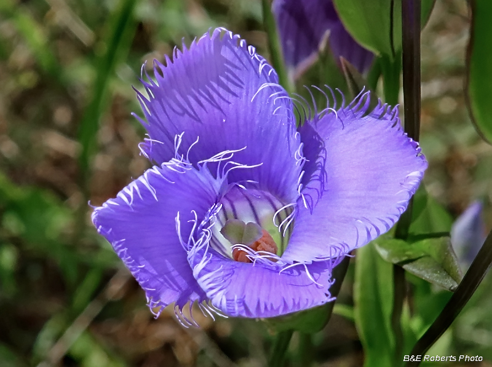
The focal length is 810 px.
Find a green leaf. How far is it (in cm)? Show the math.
Location: (374, 307)
Opposite edges: (369, 243), (379, 366)
Size in pixels = sqrt((379 - 369)^2 + (366 - 243)^2) = 123 px
Physical size: about 2.2 cm
Depth = focal length * physical size / size in pixels = 810 * 2.2 / 123 = 14.5 cm
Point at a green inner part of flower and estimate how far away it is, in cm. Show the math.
Location: (249, 220)
Opposite edges: (214, 225), (289, 213)
Size in pixels = sqrt((289 - 214)^2 + (225 - 213)^2) = 76 px
Physical size: about 1.2 cm
Depth = focal length * physical size / size in pixels = 810 * 1.2 / 76 = 12.8 cm
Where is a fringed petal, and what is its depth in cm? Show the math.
Location: (224, 112)
Opposite edges: (155, 61), (299, 167)
Size in pixels = sqrt((299 - 155)^2 + (167 - 61)^2) = 179 px
Physical size: about 2.4 cm
Depth = focal length * physical size / size in pixels = 810 * 2.4 / 179 = 10.9 cm
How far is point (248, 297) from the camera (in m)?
0.099
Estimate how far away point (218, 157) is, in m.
0.111
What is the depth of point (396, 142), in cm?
10.2
